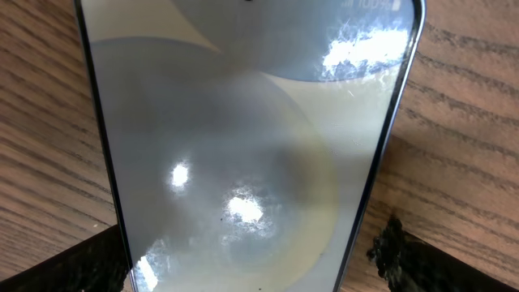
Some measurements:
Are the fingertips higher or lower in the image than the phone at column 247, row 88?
lower
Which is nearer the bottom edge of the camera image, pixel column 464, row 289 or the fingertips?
pixel column 464, row 289
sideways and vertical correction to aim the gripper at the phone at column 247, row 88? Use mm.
left: 2, up: 56
